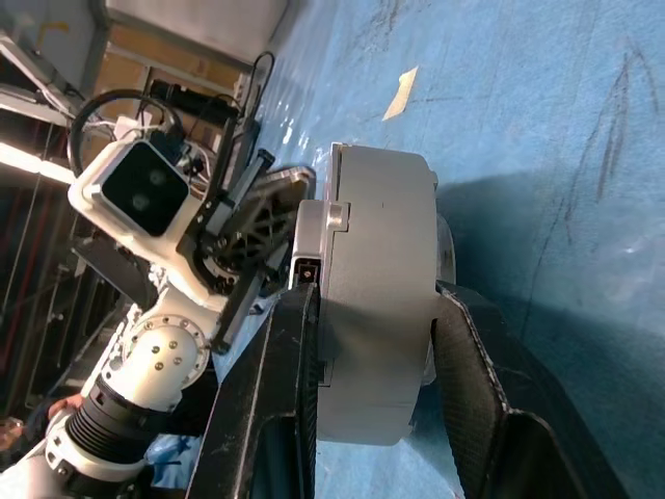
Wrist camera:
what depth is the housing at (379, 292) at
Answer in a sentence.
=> The distance from the camera to the housing at (379, 292) is 9.1 cm.
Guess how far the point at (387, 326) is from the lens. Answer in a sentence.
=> The point at (387, 326) lies at roughly 9.0 cm from the camera.
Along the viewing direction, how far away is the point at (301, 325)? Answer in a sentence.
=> From where the picture was taken, the point at (301, 325) is about 7.7 cm away.
